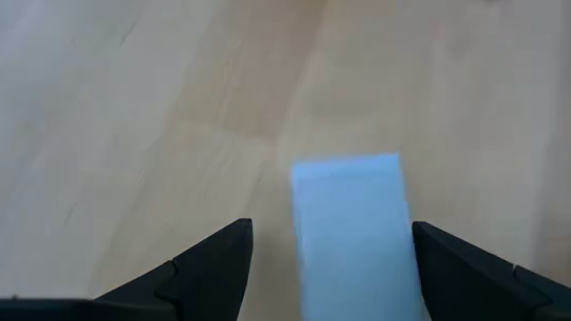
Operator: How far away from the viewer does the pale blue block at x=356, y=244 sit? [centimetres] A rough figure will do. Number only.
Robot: 10
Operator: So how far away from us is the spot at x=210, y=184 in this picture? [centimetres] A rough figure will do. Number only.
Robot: 13
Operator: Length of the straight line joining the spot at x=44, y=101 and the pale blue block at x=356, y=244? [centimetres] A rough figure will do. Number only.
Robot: 14
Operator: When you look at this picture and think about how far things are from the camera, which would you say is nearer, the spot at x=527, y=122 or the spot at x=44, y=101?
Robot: spot at x=527, y=122
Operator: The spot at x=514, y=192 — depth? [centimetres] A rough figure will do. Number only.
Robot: 11
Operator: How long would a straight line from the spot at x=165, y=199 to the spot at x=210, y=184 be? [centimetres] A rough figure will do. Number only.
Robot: 2
